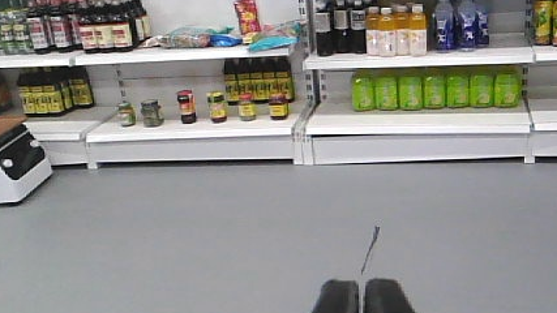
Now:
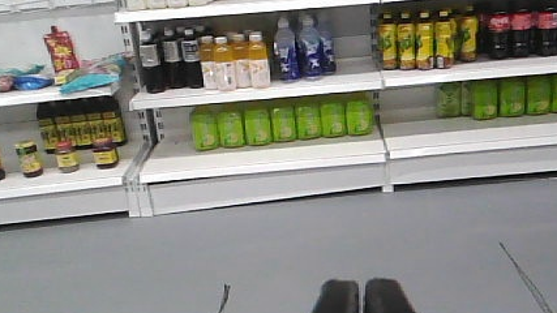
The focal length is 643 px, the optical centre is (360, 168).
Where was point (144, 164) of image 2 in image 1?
[309, 119]
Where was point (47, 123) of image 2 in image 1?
[231, 78]
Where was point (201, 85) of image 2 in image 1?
[364, 51]
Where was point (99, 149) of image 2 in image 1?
[274, 102]
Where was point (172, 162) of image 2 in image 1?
[333, 119]
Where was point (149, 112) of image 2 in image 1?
[315, 74]
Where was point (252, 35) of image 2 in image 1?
[414, 7]
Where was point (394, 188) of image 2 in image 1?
[536, 159]
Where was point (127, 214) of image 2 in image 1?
[292, 161]
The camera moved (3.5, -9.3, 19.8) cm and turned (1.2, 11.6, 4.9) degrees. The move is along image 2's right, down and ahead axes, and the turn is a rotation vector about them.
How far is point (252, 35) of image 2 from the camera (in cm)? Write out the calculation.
Same point in image 1: (414, 7)
Lens distortion: small
Without the rotation = (414, 7) rotated by (-1.2, -11.6, -4.9) degrees = (270, 22)
Shift in x = 270 − 252 = 18 px
Pixels from centre = 270 − 360 = -90 px
Depth = (focal length × move right − pixels from centre × move ahead) / shift = (643 × 3.5 − (-90) × 19.8) / 18 = (2250.5 − (-1782)) / 18 = 4032.5 / 18 = 224.0 cm
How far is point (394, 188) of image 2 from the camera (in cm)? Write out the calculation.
Same point in image 1: (536, 159)
Lens distortion: small
Without the rotation = (536, 159) rotated by (-1.2, -11.6, -4.9) degrees = (401, 164)
Shift in y = 164 − 188 = -24 px
Pixels from centre = 164 − 168 = -4 px
Depth = (focal length × move down − pixels from centre × move ahead) / shift = (643 × (-9.3) − (-4) × 19.8) / (-24) = (-5979.9 − (-79.2)) / (-24) = -5900.7 / (-24) = 245.9 cm
